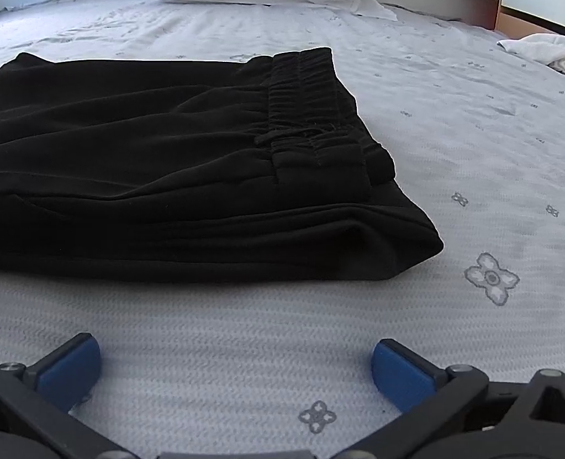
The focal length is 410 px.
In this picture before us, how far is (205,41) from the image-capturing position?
0.57 m

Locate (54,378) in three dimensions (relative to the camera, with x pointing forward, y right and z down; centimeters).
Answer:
(8.9, -5.8, 3.8)

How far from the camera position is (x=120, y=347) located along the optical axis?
0.14m

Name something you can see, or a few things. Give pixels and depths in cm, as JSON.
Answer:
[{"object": "white cloth", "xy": [545, 49], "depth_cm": 88.3}, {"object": "pants", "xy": [131, 167], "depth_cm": 20.0}]

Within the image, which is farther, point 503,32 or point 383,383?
point 503,32

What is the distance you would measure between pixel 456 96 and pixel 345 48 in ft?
0.77

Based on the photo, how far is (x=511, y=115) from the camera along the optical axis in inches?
17.68

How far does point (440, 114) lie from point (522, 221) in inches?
7.68

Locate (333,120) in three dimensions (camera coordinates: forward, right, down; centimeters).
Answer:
(25.2, 3.3, -6.8)

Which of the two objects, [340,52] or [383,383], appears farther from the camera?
[340,52]

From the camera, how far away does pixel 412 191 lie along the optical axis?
0.26 meters

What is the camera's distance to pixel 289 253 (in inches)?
6.81

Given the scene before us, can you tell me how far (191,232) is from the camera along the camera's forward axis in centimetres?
17.3

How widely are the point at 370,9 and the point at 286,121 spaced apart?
3.669ft

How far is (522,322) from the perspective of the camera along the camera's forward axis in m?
0.17

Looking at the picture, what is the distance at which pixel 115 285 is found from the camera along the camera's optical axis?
163 millimetres

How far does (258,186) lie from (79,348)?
10.7cm

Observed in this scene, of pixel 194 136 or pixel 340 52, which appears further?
pixel 340 52
